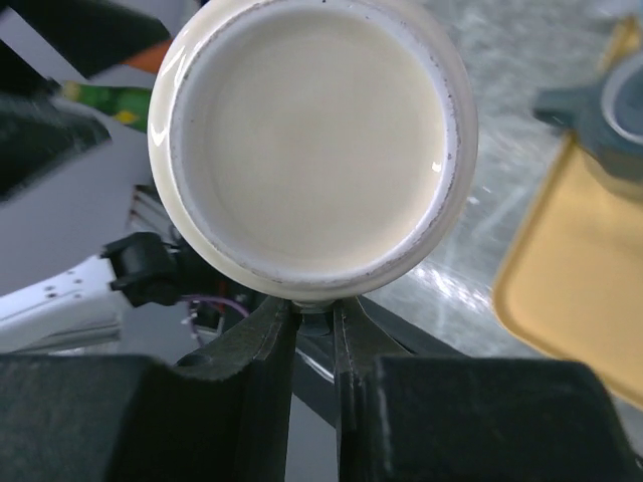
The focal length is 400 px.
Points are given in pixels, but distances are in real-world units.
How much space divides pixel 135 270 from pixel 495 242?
39.8cm

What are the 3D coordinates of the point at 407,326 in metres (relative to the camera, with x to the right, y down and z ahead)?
(0.079, 0.089, 0.400)

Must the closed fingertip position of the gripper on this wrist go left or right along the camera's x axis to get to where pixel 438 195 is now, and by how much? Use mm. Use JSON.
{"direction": "right", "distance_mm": 33}

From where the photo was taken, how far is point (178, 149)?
9.2cm

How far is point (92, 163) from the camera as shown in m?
0.686

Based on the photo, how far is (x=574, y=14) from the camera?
0.309 metres

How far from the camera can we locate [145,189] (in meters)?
0.754

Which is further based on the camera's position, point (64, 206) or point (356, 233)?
point (64, 206)

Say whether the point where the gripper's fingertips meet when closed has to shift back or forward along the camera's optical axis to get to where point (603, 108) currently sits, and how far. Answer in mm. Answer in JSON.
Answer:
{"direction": "forward", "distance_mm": 52}

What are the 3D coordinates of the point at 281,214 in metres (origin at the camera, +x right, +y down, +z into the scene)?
(-0.012, -0.006, 0.102)

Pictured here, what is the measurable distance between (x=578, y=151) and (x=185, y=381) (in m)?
0.344

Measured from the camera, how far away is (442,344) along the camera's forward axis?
37.5cm

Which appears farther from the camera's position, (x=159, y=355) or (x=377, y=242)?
(x=159, y=355)

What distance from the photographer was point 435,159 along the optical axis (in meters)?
0.098

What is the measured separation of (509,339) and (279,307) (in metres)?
0.289

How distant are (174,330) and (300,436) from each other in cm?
30.4

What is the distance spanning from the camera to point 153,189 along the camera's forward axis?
741 mm

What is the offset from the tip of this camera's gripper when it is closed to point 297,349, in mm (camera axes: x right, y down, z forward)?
(-33, 118, 336)

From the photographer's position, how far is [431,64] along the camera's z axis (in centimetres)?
8.9

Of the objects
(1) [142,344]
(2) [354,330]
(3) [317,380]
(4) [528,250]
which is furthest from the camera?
(1) [142,344]

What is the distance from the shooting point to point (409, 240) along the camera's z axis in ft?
0.336

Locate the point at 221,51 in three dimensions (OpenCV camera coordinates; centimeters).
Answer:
(-2.4, -4.1, 8.6)

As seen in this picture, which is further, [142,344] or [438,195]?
[142,344]

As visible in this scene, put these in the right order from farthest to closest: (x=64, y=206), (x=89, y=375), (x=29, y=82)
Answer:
(x=64, y=206) > (x=29, y=82) > (x=89, y=375)

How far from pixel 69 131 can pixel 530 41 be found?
345mm

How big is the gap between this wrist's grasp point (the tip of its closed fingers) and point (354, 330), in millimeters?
58

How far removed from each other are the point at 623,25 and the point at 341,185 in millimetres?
313
